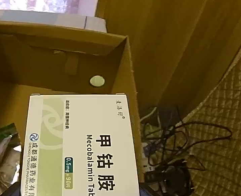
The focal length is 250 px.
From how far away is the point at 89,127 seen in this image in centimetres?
14.5

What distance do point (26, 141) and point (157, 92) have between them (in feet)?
2.612

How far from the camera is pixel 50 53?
0.380m

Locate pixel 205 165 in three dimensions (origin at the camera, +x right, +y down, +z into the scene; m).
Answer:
(0.279, 0.205, 0.753)

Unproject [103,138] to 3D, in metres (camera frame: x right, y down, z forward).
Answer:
(-0.009, 0.023, 0.142)

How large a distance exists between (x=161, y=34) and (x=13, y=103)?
49.8cm

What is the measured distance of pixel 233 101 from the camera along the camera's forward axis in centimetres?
69.7

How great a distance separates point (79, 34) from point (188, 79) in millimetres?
601

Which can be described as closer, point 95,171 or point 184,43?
point 95,171

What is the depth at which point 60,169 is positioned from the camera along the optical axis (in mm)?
126

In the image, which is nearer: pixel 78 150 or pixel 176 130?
pixel 78 150

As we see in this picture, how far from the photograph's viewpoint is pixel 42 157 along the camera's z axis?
129 mm

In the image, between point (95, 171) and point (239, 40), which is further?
point (239, 40)

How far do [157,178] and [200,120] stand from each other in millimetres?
259

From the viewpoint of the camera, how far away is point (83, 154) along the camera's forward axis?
134 mm

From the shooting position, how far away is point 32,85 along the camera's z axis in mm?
425

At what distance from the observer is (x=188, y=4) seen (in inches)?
26.20
